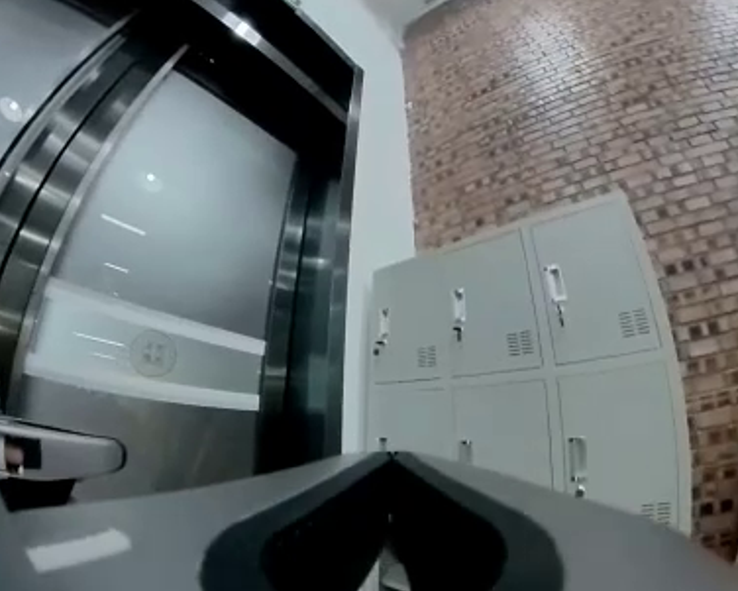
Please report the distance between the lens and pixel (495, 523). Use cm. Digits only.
5.3
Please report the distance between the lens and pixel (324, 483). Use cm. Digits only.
7.7
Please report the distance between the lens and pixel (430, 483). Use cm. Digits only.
7.7
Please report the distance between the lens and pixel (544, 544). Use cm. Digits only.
4.2
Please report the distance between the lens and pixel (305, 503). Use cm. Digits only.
6.6
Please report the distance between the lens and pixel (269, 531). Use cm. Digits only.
5.3
